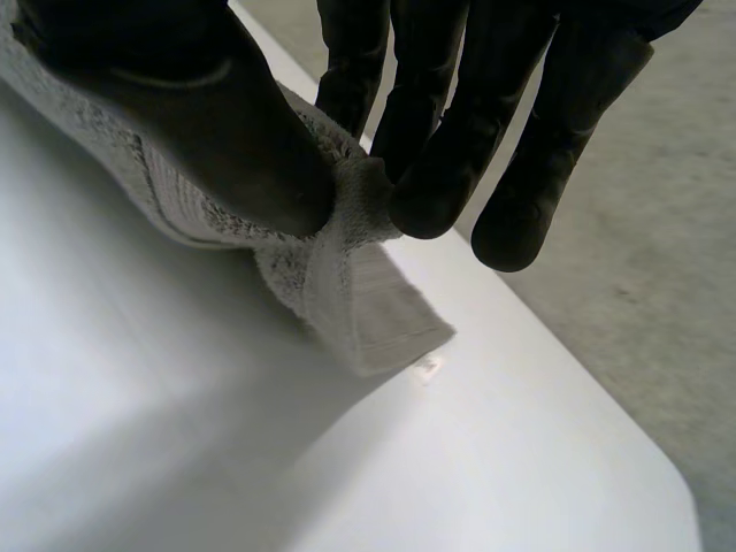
1. Point (130,352) or point (196,510), which one's closer?
point (196,510)
2. Would you say point (679,104) or point (113,257) is farther from the camera?
point (679,104)
3. Estimate the camera's range to point (62,294). No need to be exact.
23 centimeters
